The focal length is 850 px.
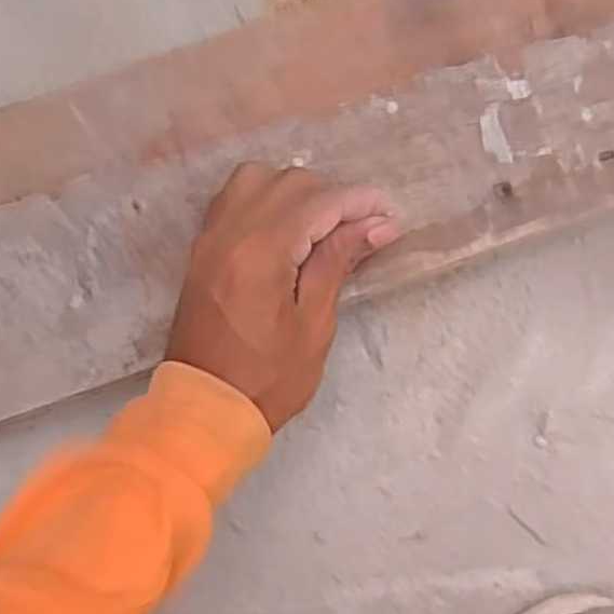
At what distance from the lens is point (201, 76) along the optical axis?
0.411 metres

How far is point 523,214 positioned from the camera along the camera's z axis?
407 mm

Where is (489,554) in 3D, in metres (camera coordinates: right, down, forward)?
(0.098, 0.133, 0.462)

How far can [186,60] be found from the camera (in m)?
0.413

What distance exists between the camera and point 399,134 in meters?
0.410

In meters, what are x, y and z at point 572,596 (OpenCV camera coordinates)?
(0.140, 0.152, 0.456)

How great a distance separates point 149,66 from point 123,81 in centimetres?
1.5

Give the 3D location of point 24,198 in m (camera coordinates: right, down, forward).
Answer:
(-0.137, -0.053, 0.406)

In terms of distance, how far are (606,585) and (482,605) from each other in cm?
6.6

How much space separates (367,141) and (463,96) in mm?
52

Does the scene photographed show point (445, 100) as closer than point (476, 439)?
Yes

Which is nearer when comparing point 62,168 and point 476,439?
point 62,168

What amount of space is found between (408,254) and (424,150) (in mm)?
51

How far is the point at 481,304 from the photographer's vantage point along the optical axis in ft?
1.466

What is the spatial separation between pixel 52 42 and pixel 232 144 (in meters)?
0.107

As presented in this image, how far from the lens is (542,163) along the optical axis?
410 millimetres

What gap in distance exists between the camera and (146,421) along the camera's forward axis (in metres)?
0.328

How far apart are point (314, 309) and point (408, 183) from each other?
9.2 centimetres

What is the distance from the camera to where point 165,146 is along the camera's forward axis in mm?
409

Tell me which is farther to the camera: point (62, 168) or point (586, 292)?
point (586, 292)

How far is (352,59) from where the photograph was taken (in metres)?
0.413
